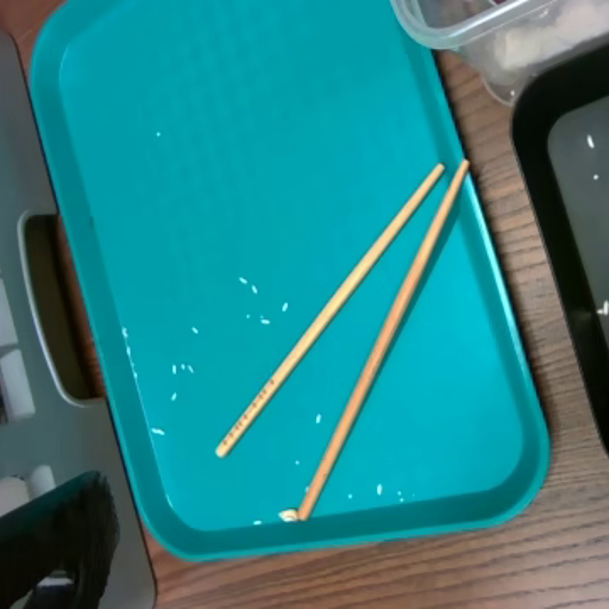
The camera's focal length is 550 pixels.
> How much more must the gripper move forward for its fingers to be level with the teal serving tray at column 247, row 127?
Approx. 0.294 meters
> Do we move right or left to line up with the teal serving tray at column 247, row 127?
Left
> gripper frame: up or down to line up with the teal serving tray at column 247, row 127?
Up
